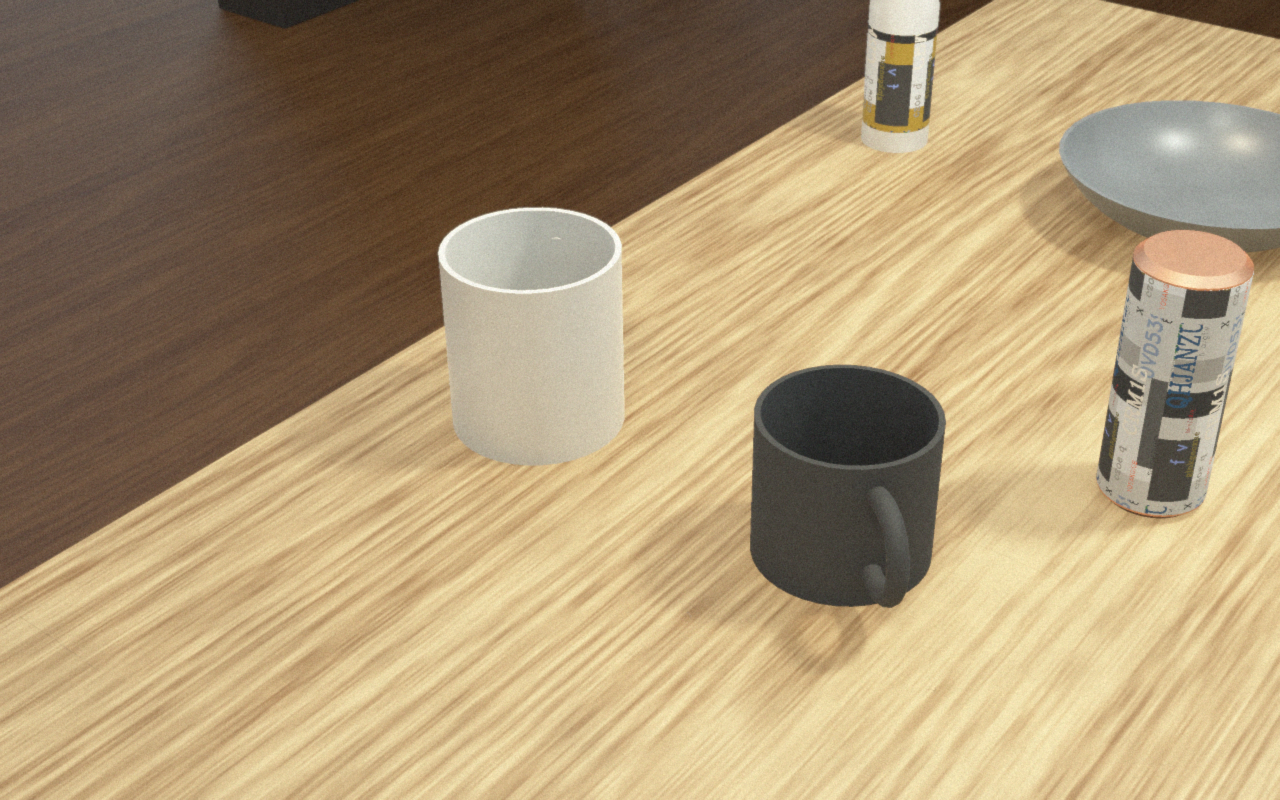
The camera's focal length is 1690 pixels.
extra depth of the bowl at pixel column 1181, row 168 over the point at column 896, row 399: 34 centimetres.
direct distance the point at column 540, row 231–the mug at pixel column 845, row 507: 25 centimetres.
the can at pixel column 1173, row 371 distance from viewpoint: 77 centimetres.
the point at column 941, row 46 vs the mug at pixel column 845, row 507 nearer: The mug at pixel column 845, row 507.
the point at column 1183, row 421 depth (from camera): 79 centimetres.
